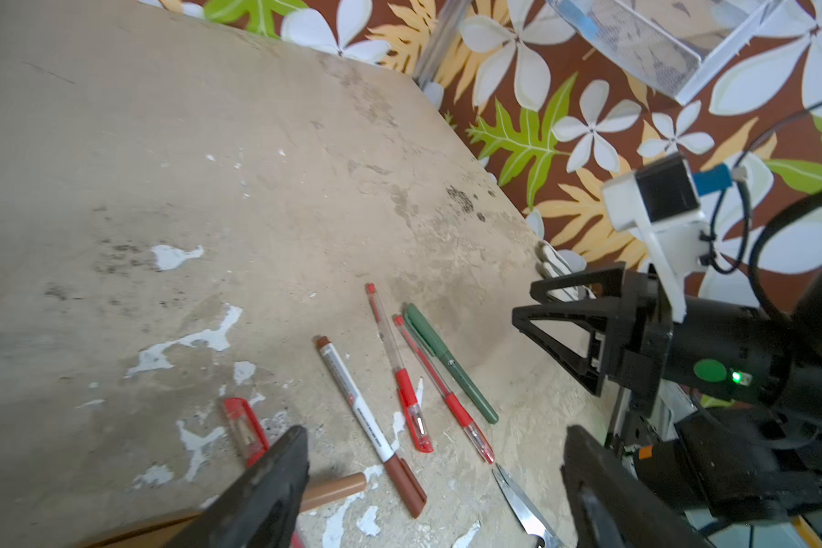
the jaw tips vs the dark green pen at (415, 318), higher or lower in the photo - lower
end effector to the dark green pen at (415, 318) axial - 19.4 centimeters
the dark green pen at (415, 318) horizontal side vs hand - left
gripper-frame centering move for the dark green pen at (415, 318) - 2.1 centimeters left; 9.2 centimeters down
